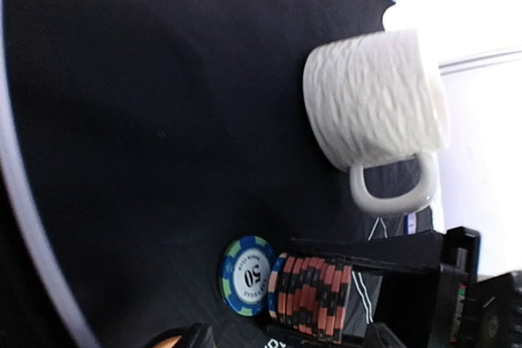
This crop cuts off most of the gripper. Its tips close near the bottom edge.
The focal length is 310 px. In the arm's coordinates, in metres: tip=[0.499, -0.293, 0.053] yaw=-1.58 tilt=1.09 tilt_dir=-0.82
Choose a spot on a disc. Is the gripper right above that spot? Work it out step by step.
Disc: pixel (249, 260)
Spot straight below the gripper: (201, 316)
Error right in the picture ≈ 0.027 m
Error up in the picture ≈ 0.024 m
Picture right, in the arm's axes = (cos(yaw), sin(yaw)) = (cos(-1.58), sin(-1.58)) = (-0.009, -1.000)
Picture up, in the arm's axes = (-sin(yaw), cos(yaw)) = (1.000, -0.009)
Move = error right · picture right + error up · picture up = 0.027 · (-0.009, -1.000) + 0.024 · (1.000, -0.009) = (0.024, -0.027) m
Target = tip + move = (0.499, -0.293) + (0.024, -0.027) = (0.523, -0.320) m
Length of the move = √(0.024² + (-0.027)²) = 0.036 m
Lined up (within 0.02 m)? 0.036 ≥ 0.02, so no
